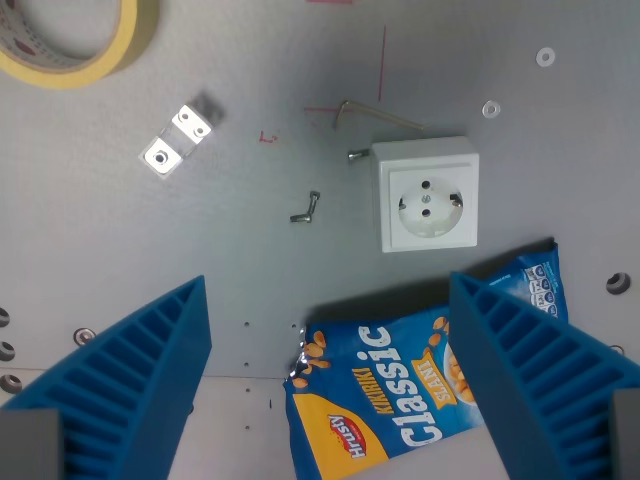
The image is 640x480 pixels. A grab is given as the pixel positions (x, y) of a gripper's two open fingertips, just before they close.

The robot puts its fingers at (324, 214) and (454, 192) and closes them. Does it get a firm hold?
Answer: No

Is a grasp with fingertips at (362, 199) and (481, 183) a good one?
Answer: Yes

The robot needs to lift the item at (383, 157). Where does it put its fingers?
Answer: [[359, 195], [485, 185]]

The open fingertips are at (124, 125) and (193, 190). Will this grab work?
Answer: Yes

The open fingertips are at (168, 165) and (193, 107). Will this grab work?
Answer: No

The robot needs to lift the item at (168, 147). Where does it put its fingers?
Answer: [[154, 113], [206, 159]]

